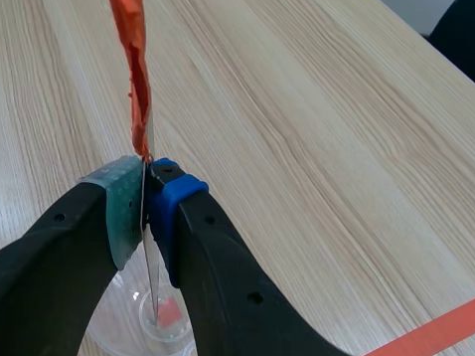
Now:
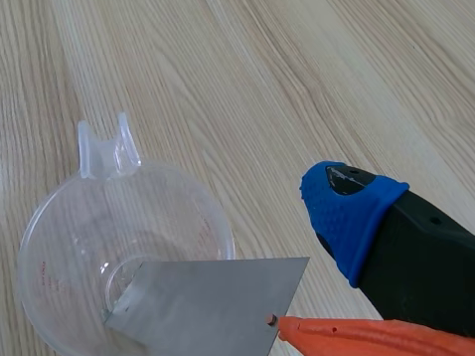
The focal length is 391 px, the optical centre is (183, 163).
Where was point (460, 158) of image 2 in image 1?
[411, 183]
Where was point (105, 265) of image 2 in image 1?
[137, 294]
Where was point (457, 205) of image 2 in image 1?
[409, 223]
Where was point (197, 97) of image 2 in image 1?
[196, 154]
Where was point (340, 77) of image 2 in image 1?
[310, 124]
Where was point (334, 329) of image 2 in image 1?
on the gripper
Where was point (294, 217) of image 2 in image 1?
[279, 244]
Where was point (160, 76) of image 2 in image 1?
[166, 138]
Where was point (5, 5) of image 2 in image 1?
[39, 91]
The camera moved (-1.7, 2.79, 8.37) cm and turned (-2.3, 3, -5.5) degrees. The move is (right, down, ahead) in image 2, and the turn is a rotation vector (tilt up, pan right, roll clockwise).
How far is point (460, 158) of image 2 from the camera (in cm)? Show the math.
In image 1: (411, 183)
Lens distortion: too large to triangulate
Estimated depth: about 29.1 cm
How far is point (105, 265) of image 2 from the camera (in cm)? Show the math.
In image 1: (137, 294)
Lens distortion: small
Corrected for the turn = (137, 294) rotated by (2.3, -3, 5.5) degrees = (105, 272)
Disparity in y = 272 - 265 = 7 px, too small to triangulate
Estimated depth: about 25.4 cm
